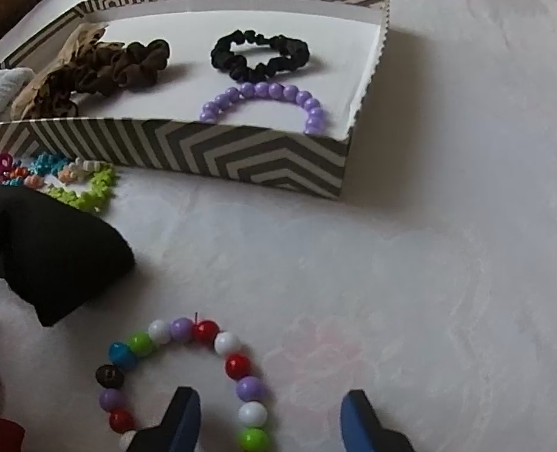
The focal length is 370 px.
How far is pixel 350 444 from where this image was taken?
9.6 cm

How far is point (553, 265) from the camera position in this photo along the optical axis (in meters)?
0.148

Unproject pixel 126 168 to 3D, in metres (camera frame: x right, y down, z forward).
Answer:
(-0.082, -0.034, 0.193)

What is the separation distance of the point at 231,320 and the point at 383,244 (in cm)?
7.1

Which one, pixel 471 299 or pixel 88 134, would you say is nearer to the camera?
pixel 471 299

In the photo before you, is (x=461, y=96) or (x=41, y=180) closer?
(x=41, y=180)

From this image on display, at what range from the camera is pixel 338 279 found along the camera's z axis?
0.147 meters

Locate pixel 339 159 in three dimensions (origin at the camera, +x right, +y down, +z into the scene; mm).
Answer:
(25, -27, 149)

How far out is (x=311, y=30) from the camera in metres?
0.280

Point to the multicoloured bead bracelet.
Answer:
(247, 416)

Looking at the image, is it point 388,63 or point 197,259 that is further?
point 388,63

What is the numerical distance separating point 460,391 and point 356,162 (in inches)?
4.63

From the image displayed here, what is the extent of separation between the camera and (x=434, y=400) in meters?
0.117

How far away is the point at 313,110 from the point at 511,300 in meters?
0.137

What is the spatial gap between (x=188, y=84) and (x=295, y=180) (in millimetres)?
124

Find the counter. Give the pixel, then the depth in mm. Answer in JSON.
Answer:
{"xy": [466, 281], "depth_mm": 144}

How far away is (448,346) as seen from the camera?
5.06 inches

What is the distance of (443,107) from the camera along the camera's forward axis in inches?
8.51

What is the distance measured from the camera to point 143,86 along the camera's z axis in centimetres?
23.7
